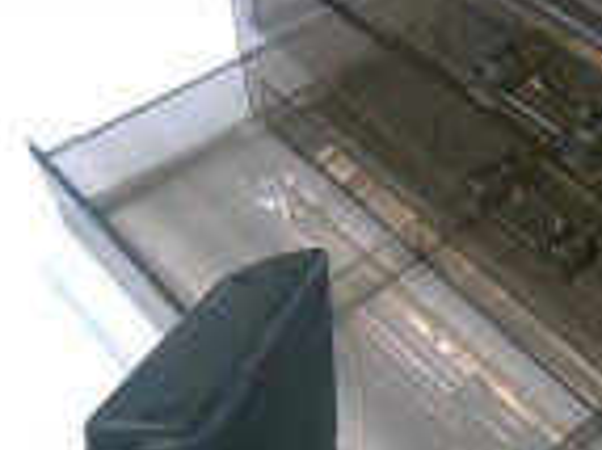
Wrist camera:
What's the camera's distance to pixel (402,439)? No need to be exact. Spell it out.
Twenty-two centimetres.
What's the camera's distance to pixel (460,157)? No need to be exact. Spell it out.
Twenty-two centimetres.
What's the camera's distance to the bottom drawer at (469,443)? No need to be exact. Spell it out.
Twenty-two centimetres.
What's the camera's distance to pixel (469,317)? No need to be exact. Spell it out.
Twenty-five centimetres.
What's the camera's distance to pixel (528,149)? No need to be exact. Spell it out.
Twenty centimetres.
